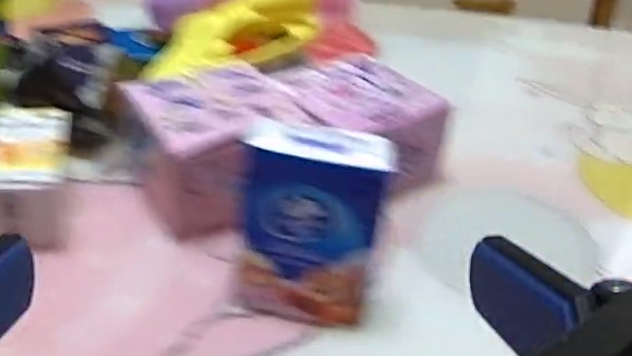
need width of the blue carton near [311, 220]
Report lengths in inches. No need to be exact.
2 in
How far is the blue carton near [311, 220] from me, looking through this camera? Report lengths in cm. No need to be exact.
23 cm
